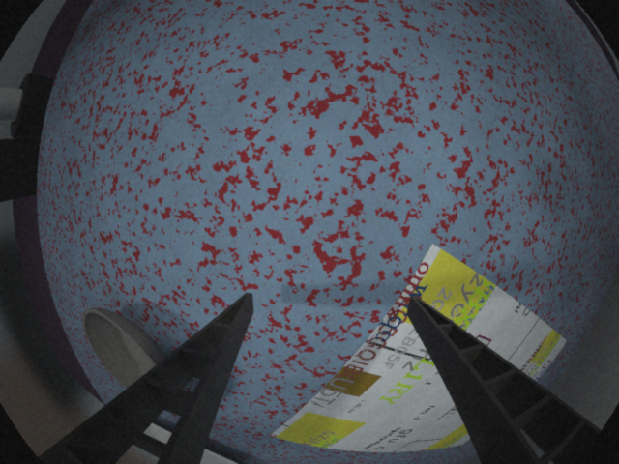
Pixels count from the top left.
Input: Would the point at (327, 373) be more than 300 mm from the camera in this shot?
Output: No
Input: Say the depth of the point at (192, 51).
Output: Around 73 mm
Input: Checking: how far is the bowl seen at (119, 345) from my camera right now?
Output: Around 117 mm
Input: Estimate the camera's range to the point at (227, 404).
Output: Around 127 mm
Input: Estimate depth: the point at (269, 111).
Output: Around 80 mm
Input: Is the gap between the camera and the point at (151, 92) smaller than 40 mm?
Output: No
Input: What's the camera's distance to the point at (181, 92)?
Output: Around 78 mm
